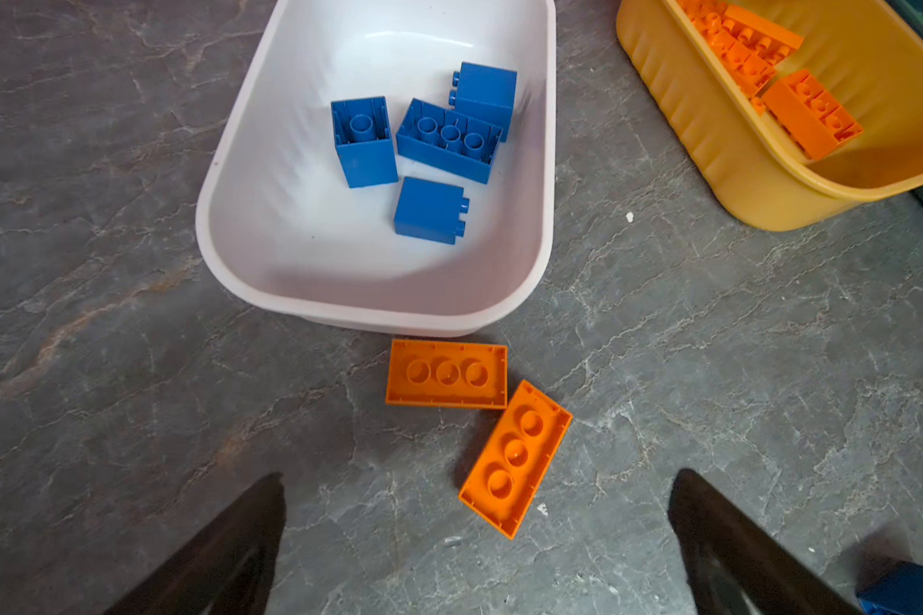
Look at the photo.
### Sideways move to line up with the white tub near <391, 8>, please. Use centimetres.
6.0 centimetres to the left.

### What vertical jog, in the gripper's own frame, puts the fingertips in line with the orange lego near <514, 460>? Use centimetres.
8.5 centimetres down.

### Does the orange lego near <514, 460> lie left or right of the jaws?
Right.

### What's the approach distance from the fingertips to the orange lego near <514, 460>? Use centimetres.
7.8 centimetres.

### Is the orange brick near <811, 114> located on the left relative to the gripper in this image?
No.

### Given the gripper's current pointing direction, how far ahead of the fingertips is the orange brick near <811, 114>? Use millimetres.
245 millimetres.

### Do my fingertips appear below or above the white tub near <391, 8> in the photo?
Below.

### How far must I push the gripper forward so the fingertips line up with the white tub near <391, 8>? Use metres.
0.278 metres.

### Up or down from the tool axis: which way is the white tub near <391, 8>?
Up.

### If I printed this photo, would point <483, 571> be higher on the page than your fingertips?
No.

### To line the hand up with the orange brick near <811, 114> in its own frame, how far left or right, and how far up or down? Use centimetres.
25.3 centimetres to the right; 5.6 centimetres up.

